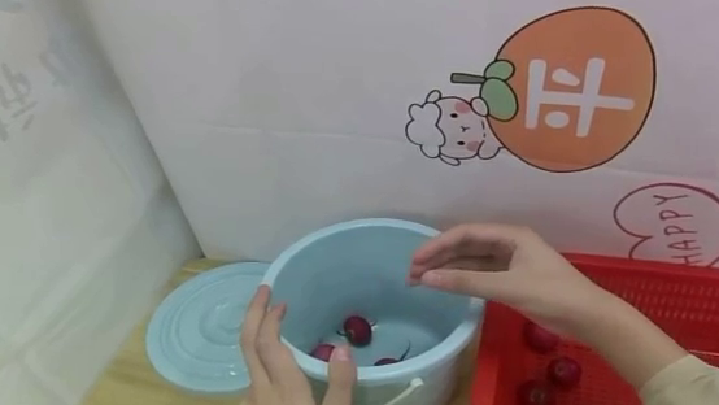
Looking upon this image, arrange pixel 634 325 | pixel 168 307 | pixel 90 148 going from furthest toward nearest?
pixel 168 307 → pixel 90 148 → pixel 634 325

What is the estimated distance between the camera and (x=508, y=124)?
1.686ft

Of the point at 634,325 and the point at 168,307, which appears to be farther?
the point at 168,307

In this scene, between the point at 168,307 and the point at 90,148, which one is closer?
the point at 90,148

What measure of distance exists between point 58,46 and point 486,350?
1.561 ft

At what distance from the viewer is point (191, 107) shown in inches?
24.45

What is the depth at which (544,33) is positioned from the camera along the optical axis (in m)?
0.451

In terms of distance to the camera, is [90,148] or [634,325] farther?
[90,148]

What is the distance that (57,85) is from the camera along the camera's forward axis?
57.1 cm

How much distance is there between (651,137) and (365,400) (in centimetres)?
32.9

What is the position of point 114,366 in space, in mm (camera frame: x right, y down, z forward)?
(-262, 196, 667)

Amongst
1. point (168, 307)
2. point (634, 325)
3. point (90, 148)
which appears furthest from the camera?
point (168, 307)

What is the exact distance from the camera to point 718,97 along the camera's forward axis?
446 mm

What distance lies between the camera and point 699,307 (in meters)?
0.601

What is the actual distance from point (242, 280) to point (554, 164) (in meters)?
0.385

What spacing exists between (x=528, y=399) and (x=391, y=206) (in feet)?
0.800

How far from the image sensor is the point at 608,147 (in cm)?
50.2

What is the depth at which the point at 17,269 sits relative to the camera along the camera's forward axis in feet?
1.827

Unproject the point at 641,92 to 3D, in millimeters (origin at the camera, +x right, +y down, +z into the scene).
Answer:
(212, -92, 459)

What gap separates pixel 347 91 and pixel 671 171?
28.4 cm

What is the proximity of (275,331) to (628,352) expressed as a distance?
0.261 metres

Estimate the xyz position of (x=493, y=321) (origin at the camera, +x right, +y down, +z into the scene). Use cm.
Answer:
(12.3, 12.2, 55.5)

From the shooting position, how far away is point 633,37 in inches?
17.02
